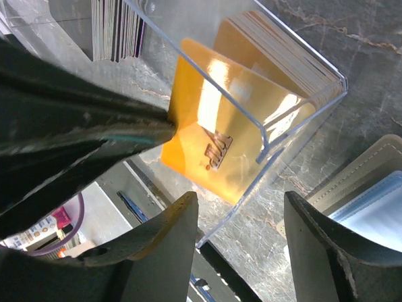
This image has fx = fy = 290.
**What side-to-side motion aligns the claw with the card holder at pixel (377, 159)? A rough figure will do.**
right by 6 cm

